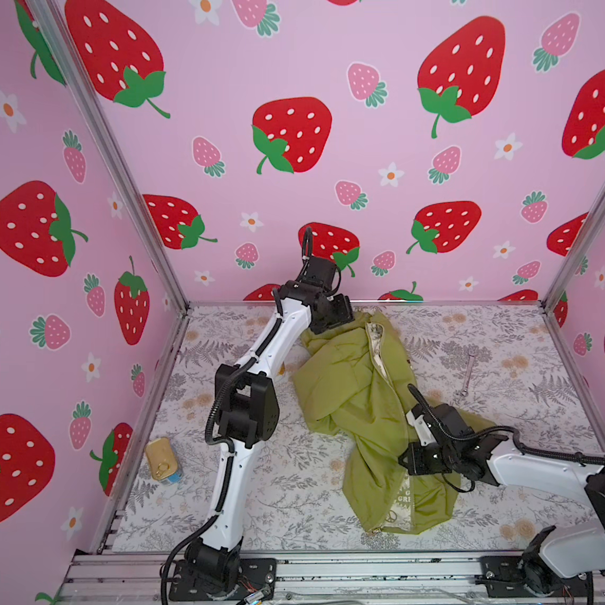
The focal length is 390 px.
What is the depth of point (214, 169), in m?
0.939
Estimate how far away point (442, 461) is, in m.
0.768
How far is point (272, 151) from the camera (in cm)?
90.7
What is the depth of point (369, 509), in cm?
82.2
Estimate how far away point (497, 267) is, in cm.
117.7
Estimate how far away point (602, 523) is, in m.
0.472
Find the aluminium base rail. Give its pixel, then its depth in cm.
(504, 578), 75.1 cm
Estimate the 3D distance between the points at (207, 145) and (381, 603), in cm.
104.2
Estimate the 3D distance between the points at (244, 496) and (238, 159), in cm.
75.4
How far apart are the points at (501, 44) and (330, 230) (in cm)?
55.0
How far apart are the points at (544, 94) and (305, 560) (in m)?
1.101
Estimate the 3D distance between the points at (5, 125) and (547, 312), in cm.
140.4
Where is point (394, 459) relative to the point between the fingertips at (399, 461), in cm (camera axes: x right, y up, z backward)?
-1.2, 0.5, 0.1
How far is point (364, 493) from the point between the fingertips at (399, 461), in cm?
11.3
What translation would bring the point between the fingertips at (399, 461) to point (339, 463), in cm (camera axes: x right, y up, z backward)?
-14.1, -1.2, -2.1
